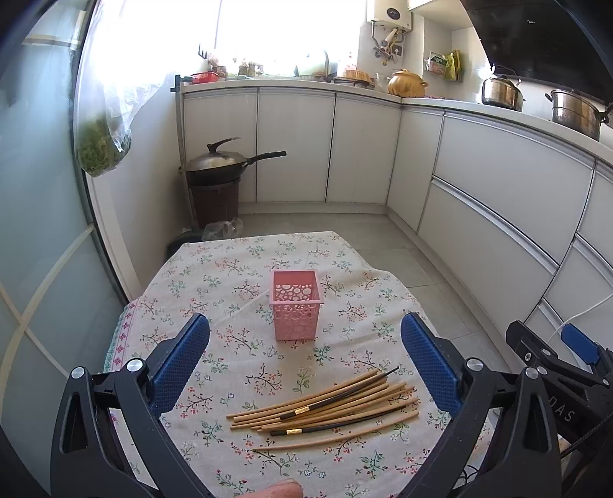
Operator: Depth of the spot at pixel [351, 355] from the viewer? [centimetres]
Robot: 36.4 cm
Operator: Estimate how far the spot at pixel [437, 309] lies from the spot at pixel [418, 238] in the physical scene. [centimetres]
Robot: 46.8 cm
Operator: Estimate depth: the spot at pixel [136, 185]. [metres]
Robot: 0.636 m
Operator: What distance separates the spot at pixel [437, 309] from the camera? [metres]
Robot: 0.816 m
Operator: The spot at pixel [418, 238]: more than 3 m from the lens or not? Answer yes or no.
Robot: no
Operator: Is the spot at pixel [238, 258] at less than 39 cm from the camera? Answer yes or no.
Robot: no
